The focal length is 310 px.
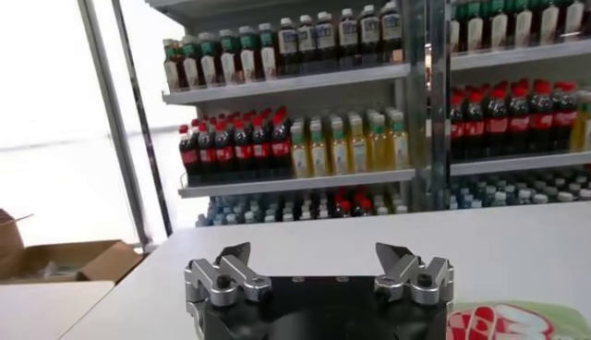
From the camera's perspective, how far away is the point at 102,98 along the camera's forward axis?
1746 millimetres

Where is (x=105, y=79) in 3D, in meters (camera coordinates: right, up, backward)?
(-1.084, 0.541, -1.725)

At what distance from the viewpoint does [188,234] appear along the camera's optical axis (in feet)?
1.987

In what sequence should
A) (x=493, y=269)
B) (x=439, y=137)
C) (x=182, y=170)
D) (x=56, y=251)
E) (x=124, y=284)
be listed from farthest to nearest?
1. (x=56, y=251)
2. (x=182, y=170)
3. (x=439, y=137)
4. (x=124, y=284)
5. (x=493, y=269)

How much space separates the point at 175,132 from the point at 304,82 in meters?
1.001

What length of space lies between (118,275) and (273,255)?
1.708 m

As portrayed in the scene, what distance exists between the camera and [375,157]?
109.6cm

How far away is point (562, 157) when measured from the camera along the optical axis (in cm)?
100.4

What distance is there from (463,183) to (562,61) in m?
0.657

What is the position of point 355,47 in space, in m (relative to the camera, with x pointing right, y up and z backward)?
(0.209, 0.439, -1.048)

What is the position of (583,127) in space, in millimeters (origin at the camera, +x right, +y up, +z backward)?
(954, 158, -1003)

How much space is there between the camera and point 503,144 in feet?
3.427

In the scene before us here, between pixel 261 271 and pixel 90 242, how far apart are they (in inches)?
78.91

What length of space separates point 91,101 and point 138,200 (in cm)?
65.9

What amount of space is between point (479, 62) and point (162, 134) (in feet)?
5.166

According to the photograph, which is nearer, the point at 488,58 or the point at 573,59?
the point at 488,58

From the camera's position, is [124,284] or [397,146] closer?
[124,284]

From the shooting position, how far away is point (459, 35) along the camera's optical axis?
1.005 meters

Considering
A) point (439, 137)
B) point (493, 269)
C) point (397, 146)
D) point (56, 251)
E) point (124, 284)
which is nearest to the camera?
point (493, 269)

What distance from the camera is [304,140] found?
1.116 meters

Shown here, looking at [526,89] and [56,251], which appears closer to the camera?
[526,89]

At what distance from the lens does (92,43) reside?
5.409ft

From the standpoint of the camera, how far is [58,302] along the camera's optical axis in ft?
1.414
